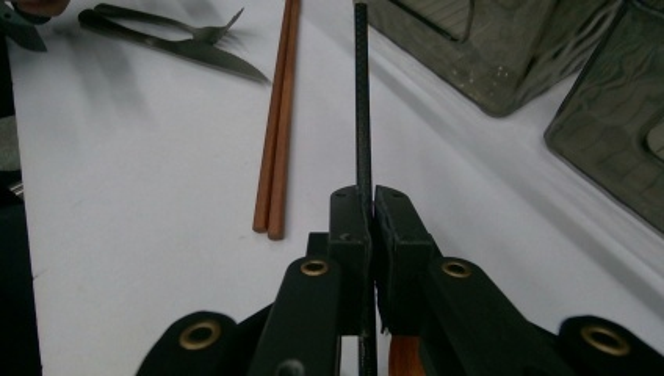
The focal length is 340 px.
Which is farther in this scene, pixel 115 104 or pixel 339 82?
pixel 115 104

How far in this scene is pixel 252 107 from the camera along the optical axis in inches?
8.97

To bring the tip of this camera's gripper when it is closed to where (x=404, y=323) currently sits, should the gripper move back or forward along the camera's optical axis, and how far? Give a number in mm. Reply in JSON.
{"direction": "back", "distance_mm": 38}

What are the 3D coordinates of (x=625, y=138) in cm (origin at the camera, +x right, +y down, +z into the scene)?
(12.0, -2.0, 13.8)

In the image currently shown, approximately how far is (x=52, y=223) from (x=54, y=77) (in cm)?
15.4

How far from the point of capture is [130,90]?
25.9 centimetres

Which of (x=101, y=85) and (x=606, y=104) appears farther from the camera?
(x=101, y=85)

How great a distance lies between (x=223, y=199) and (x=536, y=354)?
0.172 m

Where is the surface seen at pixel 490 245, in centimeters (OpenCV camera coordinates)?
(7.3, 2.6, 15.6)

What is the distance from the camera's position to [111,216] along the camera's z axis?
7.83 inches

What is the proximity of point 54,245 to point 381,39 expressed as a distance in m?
0.245

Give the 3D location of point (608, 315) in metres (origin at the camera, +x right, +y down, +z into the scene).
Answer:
(0.109, 0.050, 0.134)

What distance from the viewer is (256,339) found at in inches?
2.50

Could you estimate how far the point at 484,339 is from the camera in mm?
50

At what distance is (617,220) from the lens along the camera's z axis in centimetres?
15.2

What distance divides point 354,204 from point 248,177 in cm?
12.3

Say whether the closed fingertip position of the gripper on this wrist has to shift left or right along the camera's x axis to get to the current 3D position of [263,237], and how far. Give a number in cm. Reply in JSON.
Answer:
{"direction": "left", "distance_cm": 4.4}

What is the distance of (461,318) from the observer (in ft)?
0.179

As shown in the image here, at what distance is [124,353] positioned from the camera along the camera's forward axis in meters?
0.157

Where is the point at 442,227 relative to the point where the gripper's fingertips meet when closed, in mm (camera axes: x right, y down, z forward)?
(44, 13, 51)

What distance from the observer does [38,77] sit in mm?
288

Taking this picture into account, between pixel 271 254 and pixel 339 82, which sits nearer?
pixel 271 254

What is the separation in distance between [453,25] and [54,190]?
26.2 centimetres

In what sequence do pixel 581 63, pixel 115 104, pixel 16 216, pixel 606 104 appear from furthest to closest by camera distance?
1. pixel 16 216
2. pixel 115 104
3. pixel 581 63
4. pixel 606 104

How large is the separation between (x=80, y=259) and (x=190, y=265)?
0.222 feet

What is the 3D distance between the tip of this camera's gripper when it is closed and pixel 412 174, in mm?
78

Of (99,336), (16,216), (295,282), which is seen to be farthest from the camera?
(16,216)
